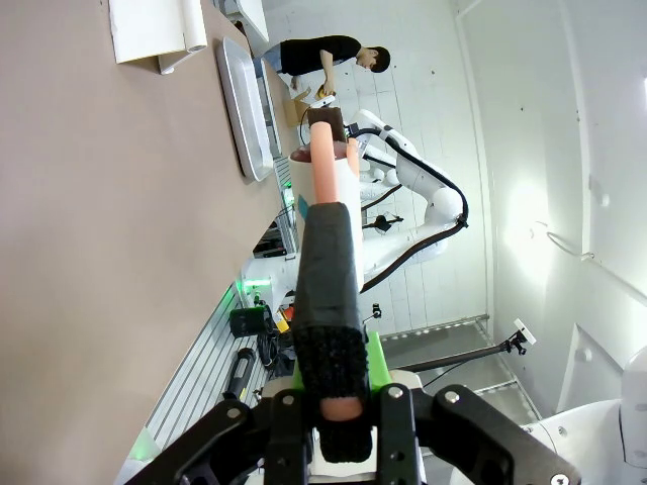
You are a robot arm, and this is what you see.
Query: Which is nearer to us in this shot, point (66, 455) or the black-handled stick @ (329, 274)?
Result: the black-handled stick @ (329, 274)
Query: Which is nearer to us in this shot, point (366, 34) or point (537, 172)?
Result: point (537, 172)
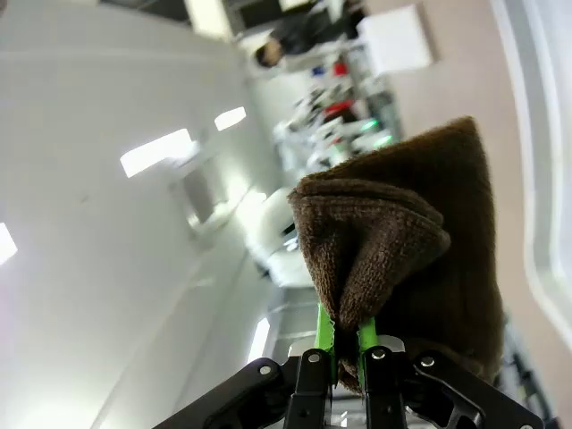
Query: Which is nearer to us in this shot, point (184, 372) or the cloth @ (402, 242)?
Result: the cloth @ (402, 242)
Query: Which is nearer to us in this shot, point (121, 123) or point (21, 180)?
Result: point (21, 180)
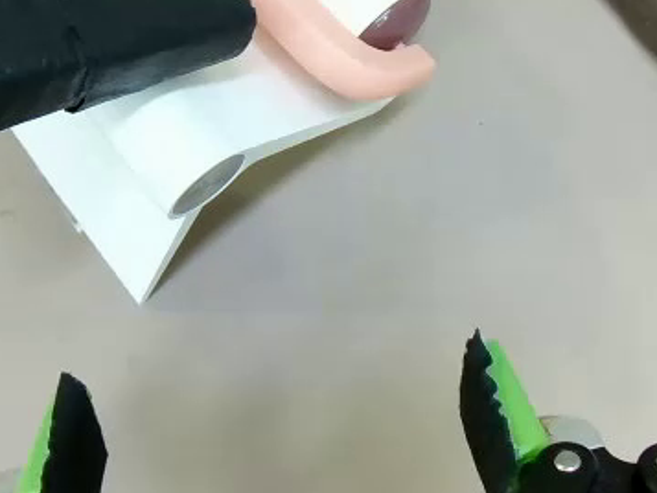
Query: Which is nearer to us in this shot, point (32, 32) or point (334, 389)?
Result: point (32, 32)
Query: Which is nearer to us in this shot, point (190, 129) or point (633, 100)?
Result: point (190, 129)
